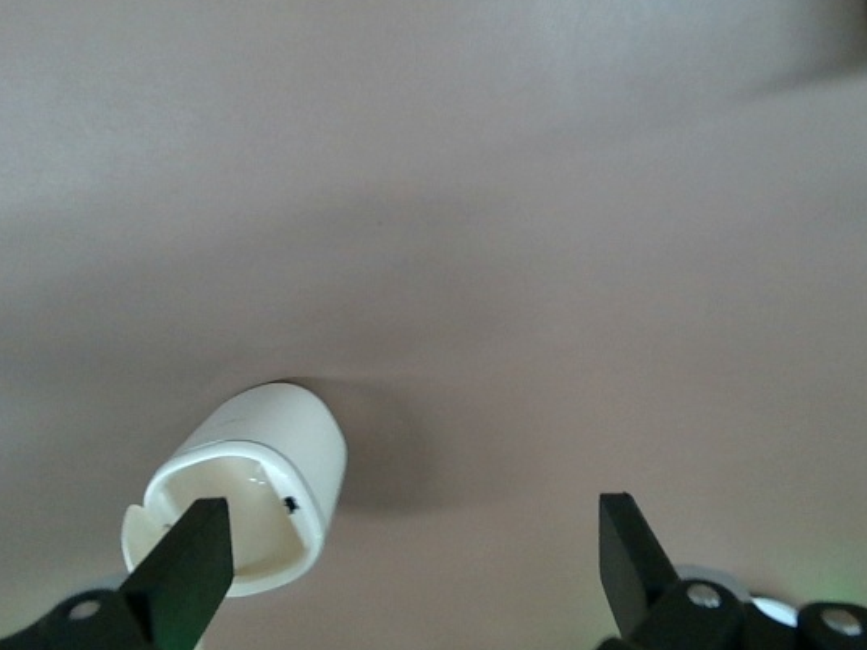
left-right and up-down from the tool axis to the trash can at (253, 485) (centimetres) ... left 16.0, down 16.1
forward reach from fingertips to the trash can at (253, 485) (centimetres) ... 32.8
